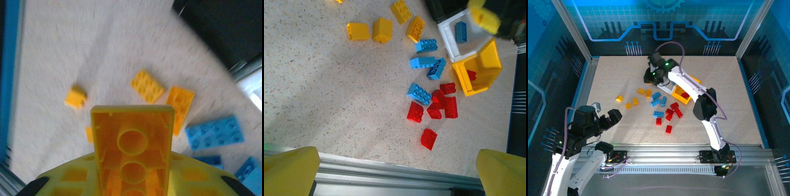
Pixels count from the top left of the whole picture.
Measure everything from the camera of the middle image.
Operator: I'm trying to tell which is farther from the camera, the black bin located at x=444, y=8 or the point at x=386, y=189.
Robot: The black bin located at x=444, y=8 is farther.
Operator: Which one is farther, camera-wise: the blue brick located at x=461, y=32 or the point at x=341, y=28?
Robot: The blue brick located at x=461, y=32 sits farther back.
Operator: The point at x=436, y=185 or the point at x=407, y=144, farther from camera?
Robot: The point at x=436, y=185 is deeper.
